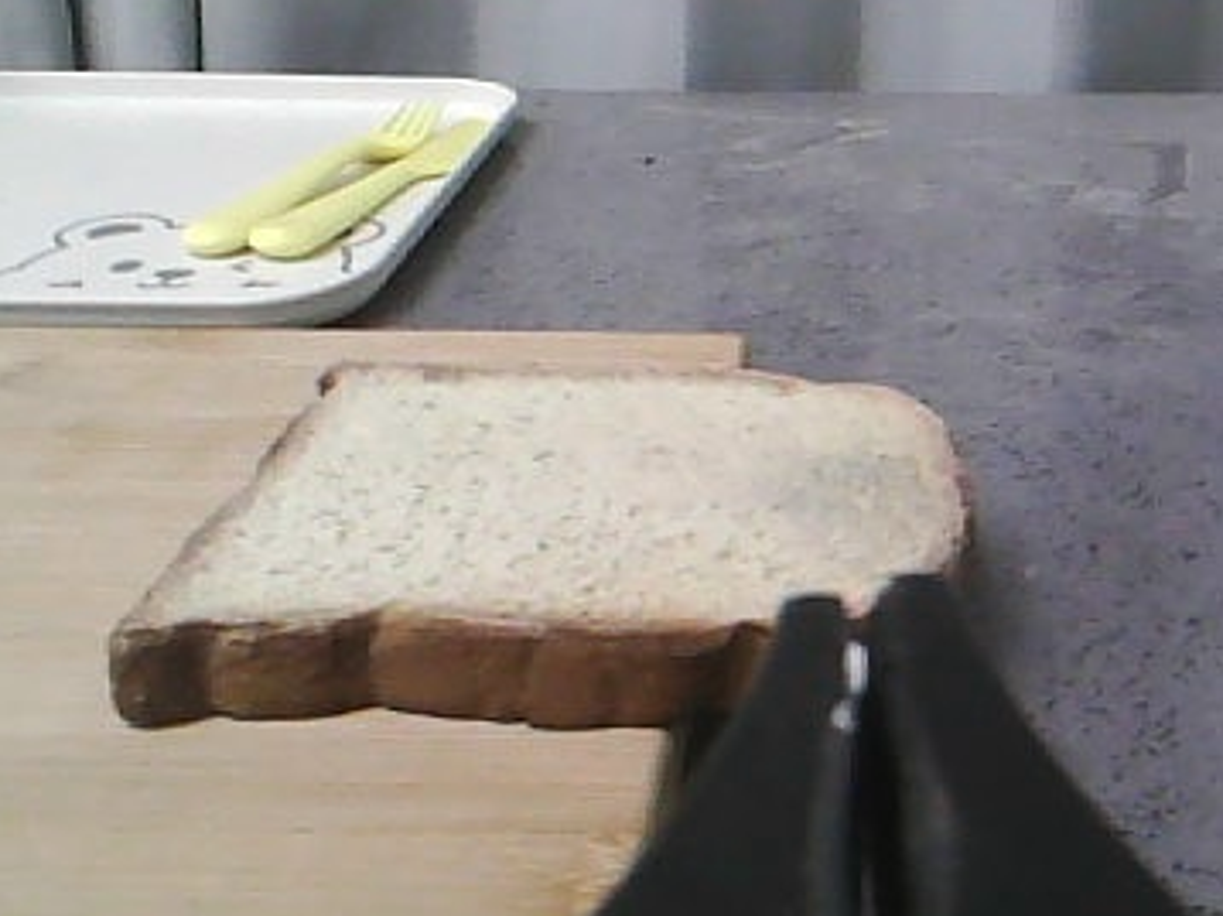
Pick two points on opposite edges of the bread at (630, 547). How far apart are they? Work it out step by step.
Real size ≈ 13.6 cm
Edges: (186, 544), (962, 550)
Apparent size = √((962 − 186)² + (550 − 544)²) = 776 px
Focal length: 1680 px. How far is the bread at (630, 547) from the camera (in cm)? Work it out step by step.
Distance from the camera = focal length × real size / apparent size = 1680 × 13.6 / 776 = 29.4 cm
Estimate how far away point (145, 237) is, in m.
0.544
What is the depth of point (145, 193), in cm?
58.8
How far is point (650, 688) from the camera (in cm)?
27.0
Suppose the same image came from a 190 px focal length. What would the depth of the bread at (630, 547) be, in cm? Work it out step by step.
Distance from the camera = focal length × real size / apparent size = 190 × 13.6 / 776 = 3.3 cm
